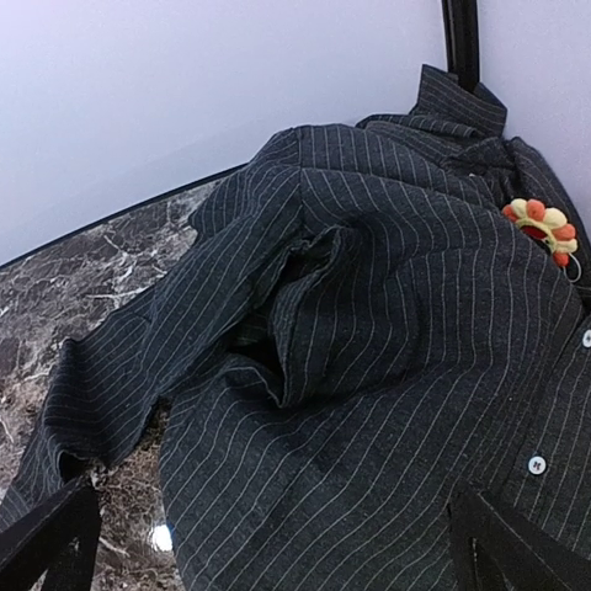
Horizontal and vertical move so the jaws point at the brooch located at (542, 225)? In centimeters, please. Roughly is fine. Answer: 19 cm to the right; 2 cm up
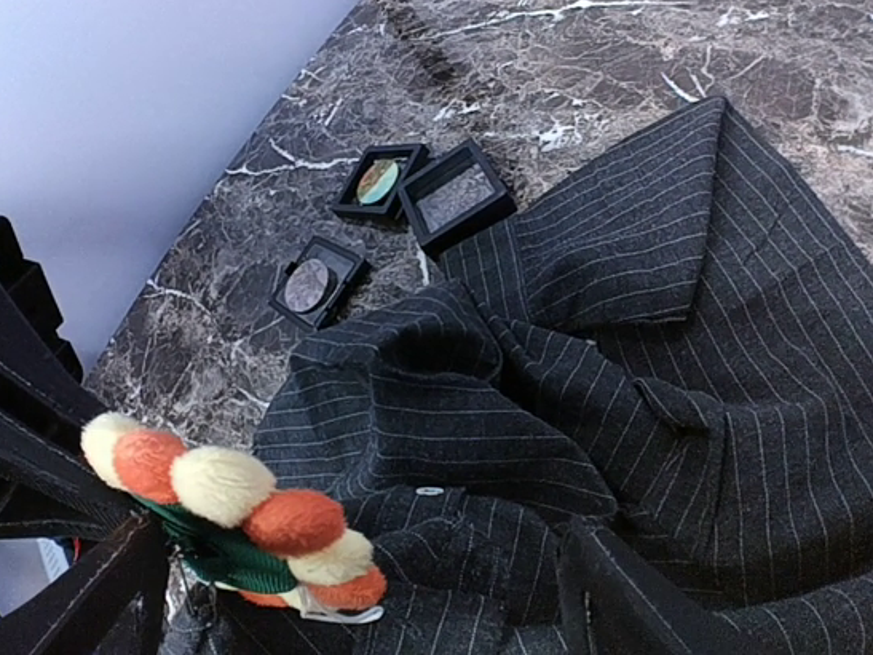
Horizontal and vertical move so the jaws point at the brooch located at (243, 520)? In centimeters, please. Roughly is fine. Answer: 2 cm to the left; 1 cm up
